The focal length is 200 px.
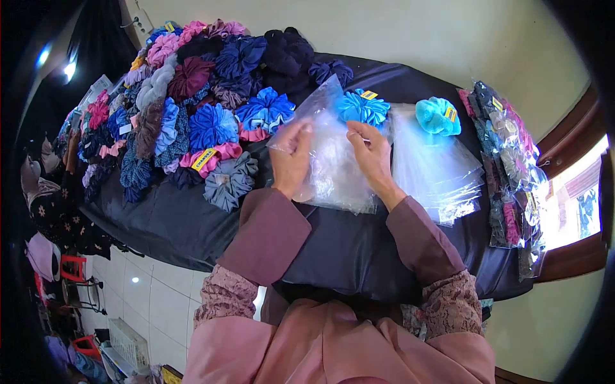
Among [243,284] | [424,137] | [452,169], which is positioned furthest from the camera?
[424,137]

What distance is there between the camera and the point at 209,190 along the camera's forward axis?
1.248 feet

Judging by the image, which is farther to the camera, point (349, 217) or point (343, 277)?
point (349, 217)

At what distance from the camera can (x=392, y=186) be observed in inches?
12.32

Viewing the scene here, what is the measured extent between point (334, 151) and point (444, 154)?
0.272m

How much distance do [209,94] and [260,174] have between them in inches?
9.66

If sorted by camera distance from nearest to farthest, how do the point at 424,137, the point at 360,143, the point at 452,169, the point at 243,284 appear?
the point at 243,284
the point at 360,143
the point at 452,169
the point at 424,137

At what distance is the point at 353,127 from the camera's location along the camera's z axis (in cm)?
36.2

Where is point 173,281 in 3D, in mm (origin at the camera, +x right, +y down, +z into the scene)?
(-933, 555, 985)

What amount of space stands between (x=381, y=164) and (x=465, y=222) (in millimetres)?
270

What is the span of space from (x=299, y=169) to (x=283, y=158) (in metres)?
0.031

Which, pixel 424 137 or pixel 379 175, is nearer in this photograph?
pixel 379 175

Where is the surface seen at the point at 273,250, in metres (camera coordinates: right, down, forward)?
(-0.066, 0.088, 0.319)

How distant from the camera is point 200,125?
1.189ft

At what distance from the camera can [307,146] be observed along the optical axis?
32.6 centimetres

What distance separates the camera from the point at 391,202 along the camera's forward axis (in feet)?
1.047

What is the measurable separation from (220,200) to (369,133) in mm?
316

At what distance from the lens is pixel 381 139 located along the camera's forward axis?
1.063 feet

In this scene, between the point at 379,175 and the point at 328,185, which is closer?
the point at 379,175

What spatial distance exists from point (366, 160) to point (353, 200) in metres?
0.091

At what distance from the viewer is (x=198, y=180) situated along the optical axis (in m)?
0.397

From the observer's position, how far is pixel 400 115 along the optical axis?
443 mm

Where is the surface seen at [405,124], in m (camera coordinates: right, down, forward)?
(0.230, -0.184, 0.429)
